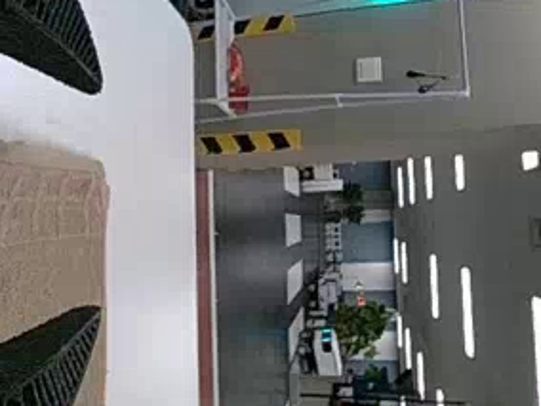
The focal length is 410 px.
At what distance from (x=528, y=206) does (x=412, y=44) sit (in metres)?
2.680

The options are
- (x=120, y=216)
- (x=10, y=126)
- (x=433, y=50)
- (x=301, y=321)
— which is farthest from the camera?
(x=301, y=321)

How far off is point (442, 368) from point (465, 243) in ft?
10.881

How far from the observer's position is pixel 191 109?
2.002 feet

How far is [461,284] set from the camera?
646.5 centimetres

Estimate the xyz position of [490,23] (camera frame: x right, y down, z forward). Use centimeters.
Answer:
(107.5, -87.6, 199.9)

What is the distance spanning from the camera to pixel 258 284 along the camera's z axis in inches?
185.17

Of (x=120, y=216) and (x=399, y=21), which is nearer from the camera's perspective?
(x=120, y=216)

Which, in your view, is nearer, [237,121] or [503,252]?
[237,121]

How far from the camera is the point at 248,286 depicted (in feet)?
14.167

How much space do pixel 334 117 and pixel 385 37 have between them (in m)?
0.486

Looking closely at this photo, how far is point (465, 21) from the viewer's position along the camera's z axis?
202.4 centimetres

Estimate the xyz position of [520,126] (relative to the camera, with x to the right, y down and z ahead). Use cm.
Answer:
(120.4, -36.7, 197.5)

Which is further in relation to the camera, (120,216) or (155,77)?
(155,77)

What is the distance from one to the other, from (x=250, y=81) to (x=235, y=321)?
2.360 metres

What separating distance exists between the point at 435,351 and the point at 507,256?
196.15 inches

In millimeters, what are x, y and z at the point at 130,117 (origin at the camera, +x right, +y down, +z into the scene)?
(-153, -94, 447)

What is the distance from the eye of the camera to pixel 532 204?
3831mm

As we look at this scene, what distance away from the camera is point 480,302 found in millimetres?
5565

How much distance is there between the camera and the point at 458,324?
679.1 cm

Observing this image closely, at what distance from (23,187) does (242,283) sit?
12.794ft

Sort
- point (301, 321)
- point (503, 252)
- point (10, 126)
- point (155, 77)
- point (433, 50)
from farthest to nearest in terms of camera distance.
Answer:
point (301, 321), point (503, 252), point (433, 50), point (155, 77), point (10, 126)

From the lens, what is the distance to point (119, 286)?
0.413 m
